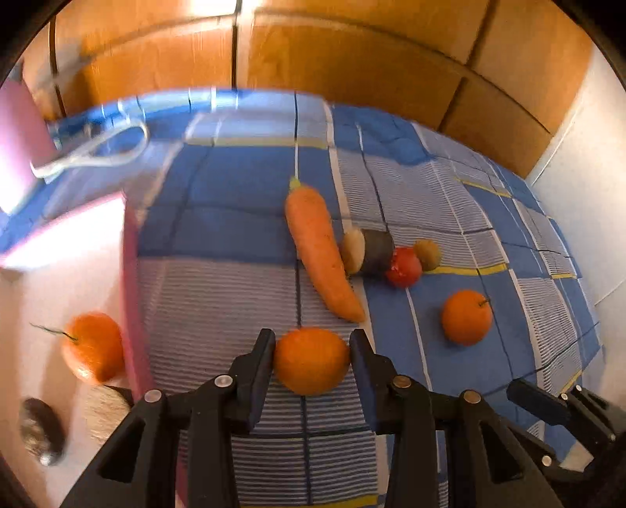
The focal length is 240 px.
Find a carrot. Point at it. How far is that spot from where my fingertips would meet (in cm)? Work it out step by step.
Where the fingertips would meet: pixel (310, 334), depth ≈ 13.1 cm
Carrot: pixel (307, 214), depth ≈ 15.7 cm
Ahead = object depth − fingertip depth = 15.7 − 13.1 = 2.6 cm
Right of the fingertips ≈ -0.2 cm
Down from the fingertips ≈ -7.3 cm
Total distance = √(ahead² + right² + down²) = √(2.6² + (-0.2)² + (-7.3)²) = 7.8 cm
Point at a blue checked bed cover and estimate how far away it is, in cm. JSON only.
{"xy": [220, 270], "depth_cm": 14.9}
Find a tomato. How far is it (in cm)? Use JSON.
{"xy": [405, 270], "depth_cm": 15.4}
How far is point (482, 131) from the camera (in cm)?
35.5
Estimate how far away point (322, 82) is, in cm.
29.8
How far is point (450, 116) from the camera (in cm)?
34.1
